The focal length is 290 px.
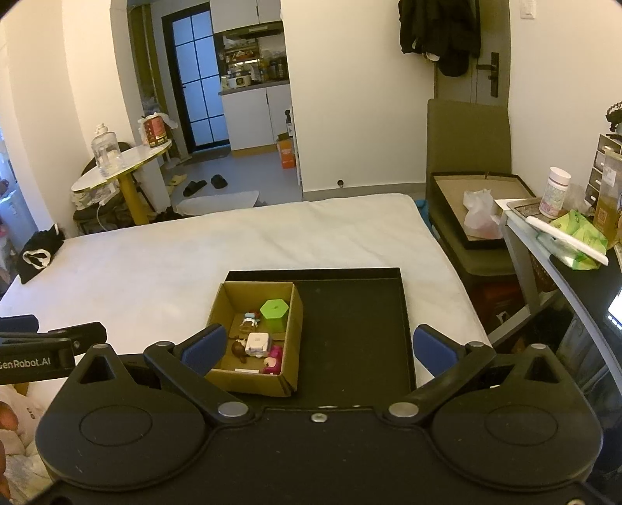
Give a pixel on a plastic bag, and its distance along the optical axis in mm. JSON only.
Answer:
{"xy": [480, 214], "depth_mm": 733}

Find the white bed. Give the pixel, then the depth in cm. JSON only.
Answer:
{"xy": [156, 253], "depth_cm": 82.7}

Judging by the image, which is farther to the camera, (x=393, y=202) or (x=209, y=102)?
(x=209, y=102)

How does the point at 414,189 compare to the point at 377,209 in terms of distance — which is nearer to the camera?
the point at 377,209

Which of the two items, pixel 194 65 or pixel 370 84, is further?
pixel 194 65

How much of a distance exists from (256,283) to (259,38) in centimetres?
304.7

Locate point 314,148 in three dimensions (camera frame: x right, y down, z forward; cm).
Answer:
(-3.2, -67.7, 173.9)

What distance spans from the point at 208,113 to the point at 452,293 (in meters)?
3.298

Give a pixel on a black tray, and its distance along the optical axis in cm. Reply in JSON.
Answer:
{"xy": [350, 319], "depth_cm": 57.2}

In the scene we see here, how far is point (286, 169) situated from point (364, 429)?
2491 mm

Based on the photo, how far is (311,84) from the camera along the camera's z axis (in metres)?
1.469

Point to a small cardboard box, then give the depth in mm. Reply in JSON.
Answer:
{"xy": [297, 319], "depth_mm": 522}

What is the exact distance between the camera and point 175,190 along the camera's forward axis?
2318 millimetres

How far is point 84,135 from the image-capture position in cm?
141.7

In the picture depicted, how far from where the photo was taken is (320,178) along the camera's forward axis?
6.166 ft

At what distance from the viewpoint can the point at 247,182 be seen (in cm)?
227.6

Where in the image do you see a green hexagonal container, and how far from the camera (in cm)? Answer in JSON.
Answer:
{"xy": [274, 314], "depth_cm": 53.2}

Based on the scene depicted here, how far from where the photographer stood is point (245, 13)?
199.0 centimetres

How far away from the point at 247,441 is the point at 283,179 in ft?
7.624

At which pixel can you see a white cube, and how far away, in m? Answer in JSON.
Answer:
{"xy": [257, 344], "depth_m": 0.491}

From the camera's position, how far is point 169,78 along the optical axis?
2526 millimetres

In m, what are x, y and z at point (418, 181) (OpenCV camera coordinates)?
(0.692, -0.520, 1.906)

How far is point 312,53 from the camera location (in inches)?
52.95
